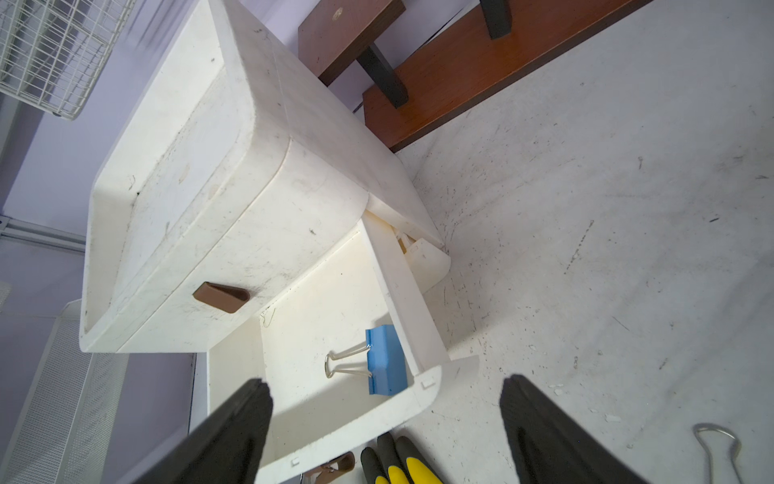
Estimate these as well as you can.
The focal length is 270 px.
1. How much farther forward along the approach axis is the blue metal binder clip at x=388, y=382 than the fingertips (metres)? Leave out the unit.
0.086
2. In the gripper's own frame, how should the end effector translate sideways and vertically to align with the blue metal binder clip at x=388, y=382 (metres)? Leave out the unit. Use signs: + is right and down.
[+0.004, +0.111]
